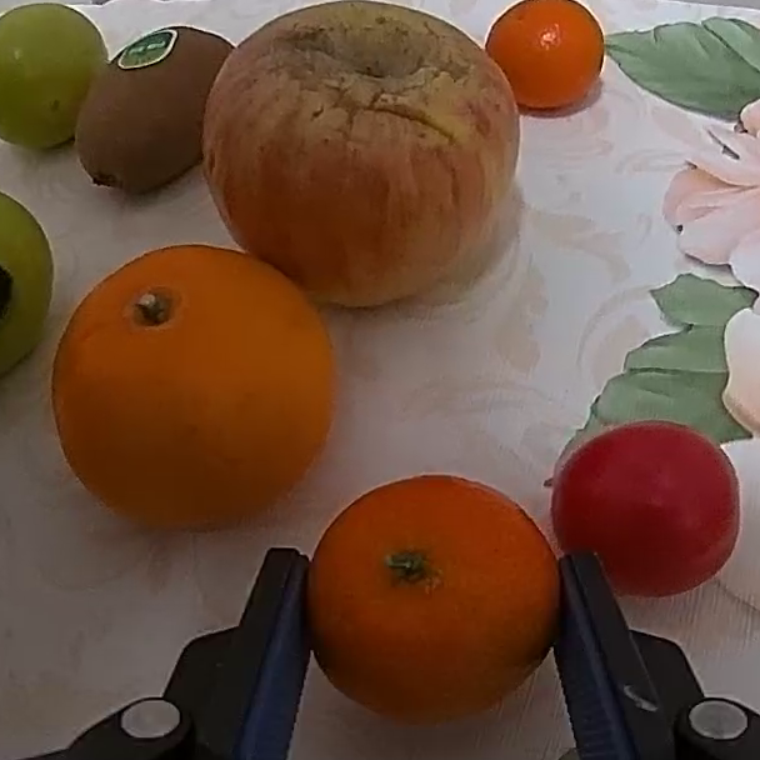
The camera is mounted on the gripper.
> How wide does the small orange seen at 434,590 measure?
around 35 millimetres
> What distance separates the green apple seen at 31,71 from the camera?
around 220 millimetres
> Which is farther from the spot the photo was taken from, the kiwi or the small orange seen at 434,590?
the kiwi
